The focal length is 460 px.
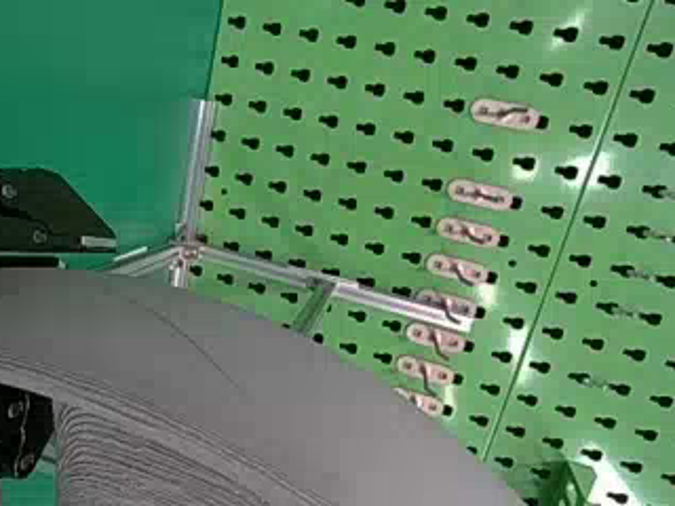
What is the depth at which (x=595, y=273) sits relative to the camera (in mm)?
595

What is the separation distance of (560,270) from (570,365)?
0.421 ft

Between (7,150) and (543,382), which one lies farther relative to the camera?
(543,382)

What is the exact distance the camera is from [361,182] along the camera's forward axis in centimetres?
60.9

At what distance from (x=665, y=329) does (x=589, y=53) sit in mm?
348

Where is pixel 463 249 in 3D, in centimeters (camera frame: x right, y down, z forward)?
(16.1, -0.4, 60.9)

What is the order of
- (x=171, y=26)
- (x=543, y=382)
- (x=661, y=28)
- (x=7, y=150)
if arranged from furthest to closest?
(x=543, y=382), (x=661, y=28), (x=171, y=26), (x=7, y=150)

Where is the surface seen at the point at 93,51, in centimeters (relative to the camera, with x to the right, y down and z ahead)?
(-21.7, -18.0, 38.6)

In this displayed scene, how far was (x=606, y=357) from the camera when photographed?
2.007 feet

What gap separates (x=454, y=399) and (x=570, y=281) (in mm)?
219

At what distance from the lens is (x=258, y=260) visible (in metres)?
0.634

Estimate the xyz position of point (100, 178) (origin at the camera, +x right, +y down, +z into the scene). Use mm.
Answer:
(-240, -76, 440)

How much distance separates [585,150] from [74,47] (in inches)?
21.92

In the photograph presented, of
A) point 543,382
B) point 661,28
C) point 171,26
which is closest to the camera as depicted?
point 171,26

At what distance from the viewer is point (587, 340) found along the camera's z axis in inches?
24.26

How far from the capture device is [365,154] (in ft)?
1.975

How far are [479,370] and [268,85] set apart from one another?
478 millimetres

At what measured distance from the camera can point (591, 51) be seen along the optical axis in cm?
54.9

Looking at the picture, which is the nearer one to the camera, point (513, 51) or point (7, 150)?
point (7, 150)

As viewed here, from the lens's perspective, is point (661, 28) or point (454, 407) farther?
point (454, 407)

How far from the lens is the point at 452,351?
2.083ft

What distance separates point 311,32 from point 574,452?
0.664 metres

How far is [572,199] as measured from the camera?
22.90 inches
